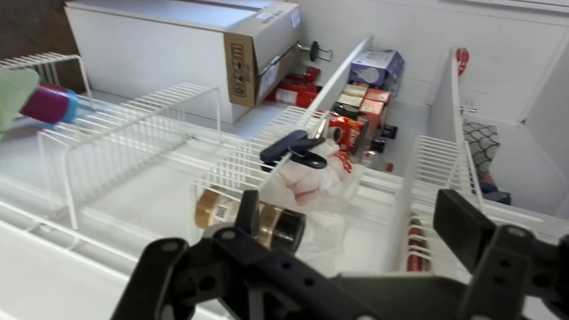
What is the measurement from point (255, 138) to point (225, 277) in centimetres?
27.7

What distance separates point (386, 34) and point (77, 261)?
4.907 feet

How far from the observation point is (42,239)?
1.190 feet

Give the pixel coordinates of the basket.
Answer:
[240,166]

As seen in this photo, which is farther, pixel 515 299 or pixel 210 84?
pixel 210 84

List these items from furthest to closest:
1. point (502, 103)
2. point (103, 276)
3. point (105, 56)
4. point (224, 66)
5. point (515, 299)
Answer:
point (502, 103), point (105, 56), point (224, 66), point (103, 276), point (515, 299)

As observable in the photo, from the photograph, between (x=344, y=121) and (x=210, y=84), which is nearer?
(x=344, y=121)

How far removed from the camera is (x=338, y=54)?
1.601 meters

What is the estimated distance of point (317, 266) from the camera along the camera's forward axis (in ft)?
1.244

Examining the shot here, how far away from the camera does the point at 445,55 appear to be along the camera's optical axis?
57.37 inches

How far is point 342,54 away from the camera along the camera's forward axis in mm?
1594

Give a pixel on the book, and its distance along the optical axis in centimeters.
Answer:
(415, 250), 25.1 centimeters

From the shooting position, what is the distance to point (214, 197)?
1.018 feet

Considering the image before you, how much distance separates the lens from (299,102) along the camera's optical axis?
4.841 ft

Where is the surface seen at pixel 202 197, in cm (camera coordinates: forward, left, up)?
(31.2, 8.0, -3.4)

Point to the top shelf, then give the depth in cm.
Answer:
(438, 159), 38.2 cm

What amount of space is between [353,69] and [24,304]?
1.152 meters

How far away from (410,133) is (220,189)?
1.197 metres

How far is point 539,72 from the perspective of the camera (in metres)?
1.372

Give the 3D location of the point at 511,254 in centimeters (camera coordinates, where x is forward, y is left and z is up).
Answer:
(9.6, -6.6, -2.7)
